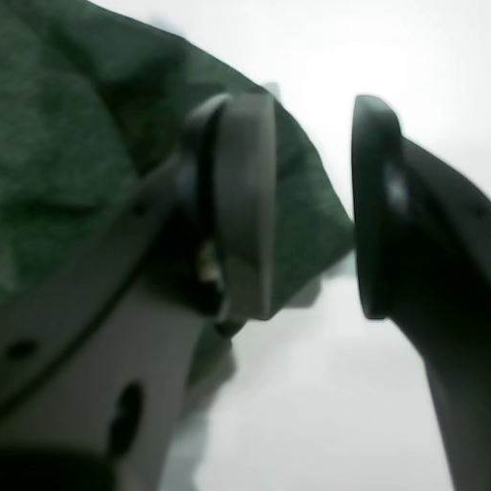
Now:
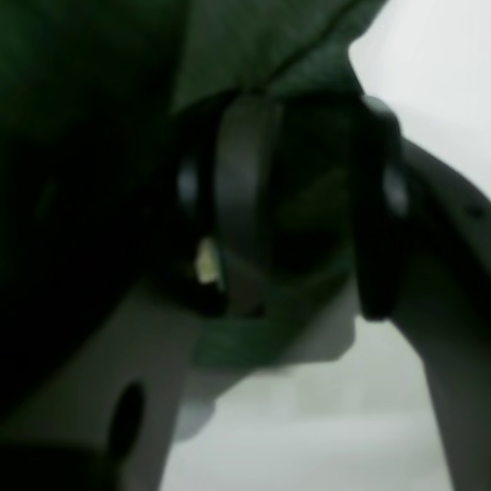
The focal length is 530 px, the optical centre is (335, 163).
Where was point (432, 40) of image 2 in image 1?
[247, 462]
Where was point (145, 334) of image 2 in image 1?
on the gripper
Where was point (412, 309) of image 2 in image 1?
on the gripper
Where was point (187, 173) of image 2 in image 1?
on the gripper
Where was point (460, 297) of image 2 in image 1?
on the gripper
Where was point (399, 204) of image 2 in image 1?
on the gripper
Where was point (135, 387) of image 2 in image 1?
on the gripper
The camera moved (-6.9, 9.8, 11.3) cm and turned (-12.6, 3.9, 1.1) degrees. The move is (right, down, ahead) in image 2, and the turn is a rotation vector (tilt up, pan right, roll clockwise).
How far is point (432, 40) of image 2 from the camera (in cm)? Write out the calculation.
In image 1: (247, 462)
Lens distortion: small
Corrected for the turn = (247, 462) rotated by (12.6, -3.9, -1.1) degrees = (223, 328)
Parallax in y = 328 - 40 = 288 px
Pixels from centre = 328 - 163 = 165 px
Depth = (focal length × move down - pixels from centre × move ahead) / parallax = (530 × 9.8 - 165 × 11.3) / 288 = (5194 - 1864.5) / 288 = 3329.5 / 288 = 11.6 cm
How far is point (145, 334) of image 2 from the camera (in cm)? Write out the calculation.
In image 1: it moves with the camera, so can't triangulate
Estimated depth ≈ 7.3 cm
